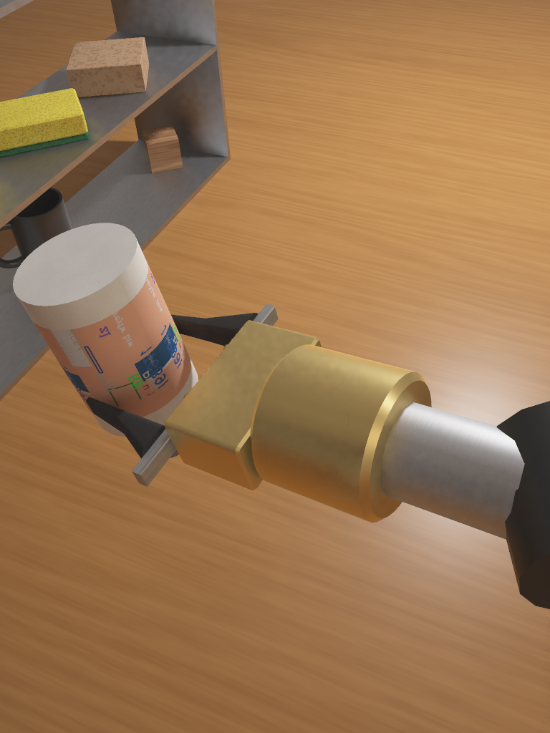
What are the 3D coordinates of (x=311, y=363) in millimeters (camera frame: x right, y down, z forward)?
(16, -1, 304)

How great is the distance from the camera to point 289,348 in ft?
1.109

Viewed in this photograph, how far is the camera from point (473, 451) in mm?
269

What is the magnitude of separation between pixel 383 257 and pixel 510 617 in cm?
45.9

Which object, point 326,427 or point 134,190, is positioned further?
point 134,190

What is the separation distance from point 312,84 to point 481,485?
3.536 feet

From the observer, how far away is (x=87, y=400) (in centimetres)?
36.2

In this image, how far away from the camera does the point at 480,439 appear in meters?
0.272

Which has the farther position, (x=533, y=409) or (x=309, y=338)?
(x=309, y=338)

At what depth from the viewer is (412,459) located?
0.278 metres

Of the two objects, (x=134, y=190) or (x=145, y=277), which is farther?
(x=134, y=190)

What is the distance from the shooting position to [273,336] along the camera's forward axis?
34.7cm

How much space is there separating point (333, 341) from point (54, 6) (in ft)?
3.959

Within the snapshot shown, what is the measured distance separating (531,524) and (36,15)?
5.257ft

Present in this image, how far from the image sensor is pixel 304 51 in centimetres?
130.7

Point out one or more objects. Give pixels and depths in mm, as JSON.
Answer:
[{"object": "bottle", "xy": [107, 321], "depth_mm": 327}]

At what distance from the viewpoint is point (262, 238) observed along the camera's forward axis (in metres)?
0.904

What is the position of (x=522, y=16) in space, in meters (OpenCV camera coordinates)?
(0.478, -0.677, 1.374)
